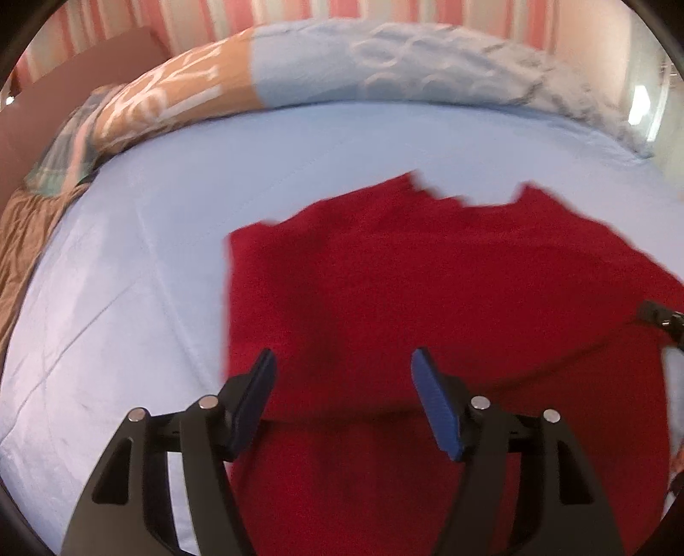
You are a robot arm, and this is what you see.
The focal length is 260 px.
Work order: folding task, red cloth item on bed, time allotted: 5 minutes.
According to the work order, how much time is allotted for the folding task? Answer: 5 minutes
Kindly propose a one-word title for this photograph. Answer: Laundry
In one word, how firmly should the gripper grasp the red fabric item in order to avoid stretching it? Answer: Gently
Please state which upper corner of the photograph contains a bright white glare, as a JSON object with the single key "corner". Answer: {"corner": "upper right"}
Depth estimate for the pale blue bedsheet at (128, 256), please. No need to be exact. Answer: 9 inches
